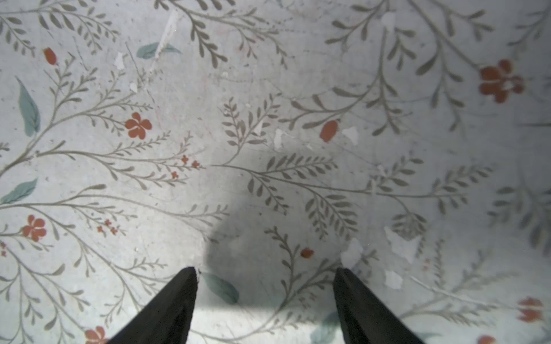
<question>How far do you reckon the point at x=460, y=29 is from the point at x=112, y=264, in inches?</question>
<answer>That's roughly 8.5in.</answer>
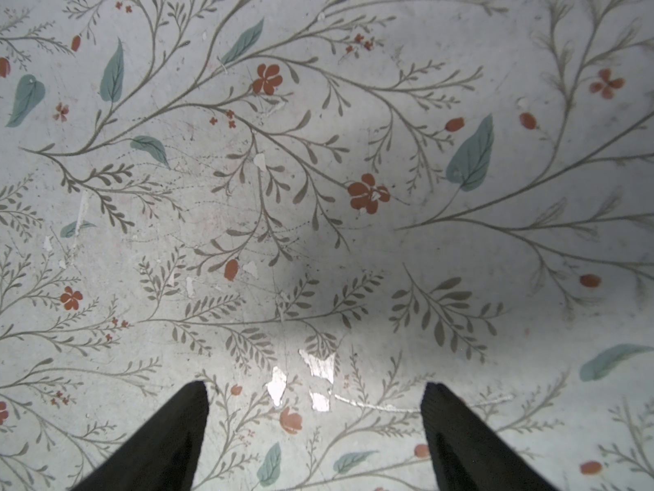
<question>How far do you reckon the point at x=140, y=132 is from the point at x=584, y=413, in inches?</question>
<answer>That's roughly 10.2in.</answer>
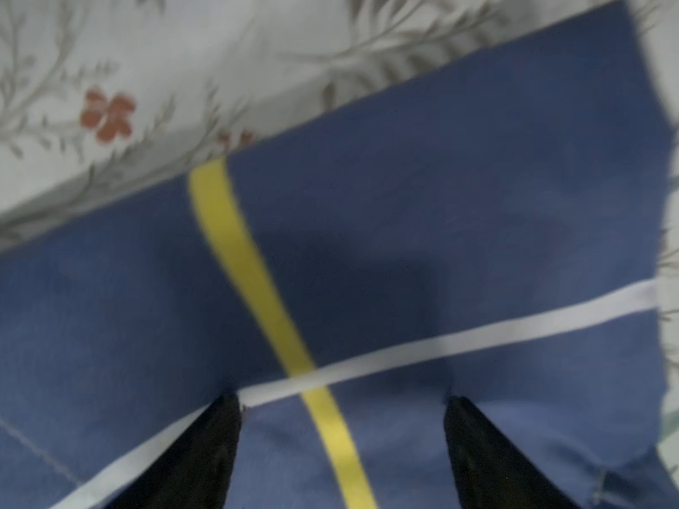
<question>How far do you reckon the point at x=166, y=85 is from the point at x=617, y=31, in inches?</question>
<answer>That's roughly 5.2in.</answer>
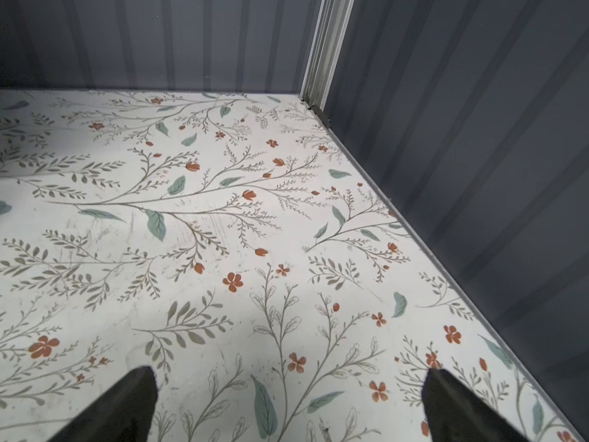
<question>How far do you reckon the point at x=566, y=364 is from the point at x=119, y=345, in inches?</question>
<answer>That's roughly 14.5in.</answer>
